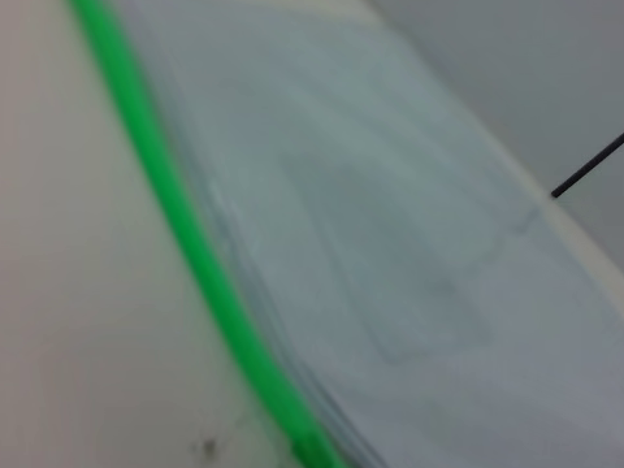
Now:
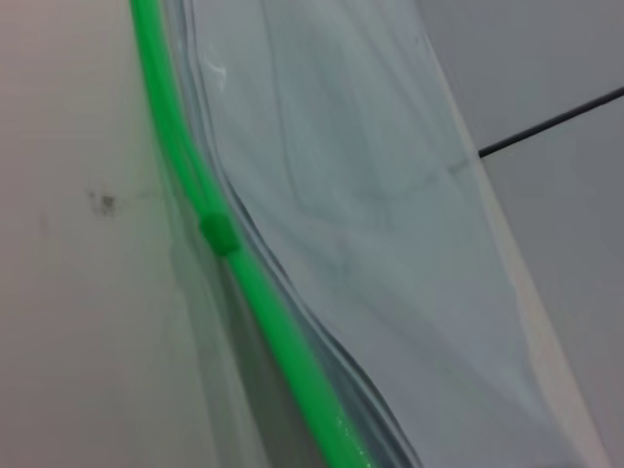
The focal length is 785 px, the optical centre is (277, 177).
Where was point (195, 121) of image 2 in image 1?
[263, 321]
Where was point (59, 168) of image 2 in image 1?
[157, 437]
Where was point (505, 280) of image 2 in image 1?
[616, 317]
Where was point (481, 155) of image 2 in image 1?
[555, 196]
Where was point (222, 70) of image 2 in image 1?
[273, 254]
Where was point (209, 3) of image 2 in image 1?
[242, 194]
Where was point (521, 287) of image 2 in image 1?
out of view
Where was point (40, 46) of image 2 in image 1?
[109, 325]
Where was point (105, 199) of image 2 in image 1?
[207, 445]
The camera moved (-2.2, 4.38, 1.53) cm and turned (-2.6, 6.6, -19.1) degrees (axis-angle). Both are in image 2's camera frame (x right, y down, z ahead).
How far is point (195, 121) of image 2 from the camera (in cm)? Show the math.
Match in image 1: (263, 321)
Lens distortion: small
Without the rotation = (263, 321) rotated by (2.6, -6.6, 19.1) degrees = (133, 259)
Disparity in y = 259 − 121 = 138 px
Pixels from centre = 259 − 177 = 82 px
Depth = (focal length × move down − pixels from centre × move ahead) / disparity = (785 × 4.38 − 82 × 1.53) / 138 = (3438.3 − 125.46) / 138 = 3312.84 / 138 = 24.0 cm
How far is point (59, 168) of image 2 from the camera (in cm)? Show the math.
Match in image 1: (157, 437)
Lens distortion: small
Without the rotation = (157, 437) rotated by (2.6, -6.6, 19.1) degrees = (-9, 337)
Disparity in y = 337 − 168 = 169 px
Pixels from centre = 337 − 177 = 160 px
Depth = (focal length × move down − pixels from centre × move ahead) / disparity = (785 × 4.38 − 160 × 1.53) / 169 = (3438.3 − 244.8) / 169 = 3193.5 / 169 = 18.9 cm
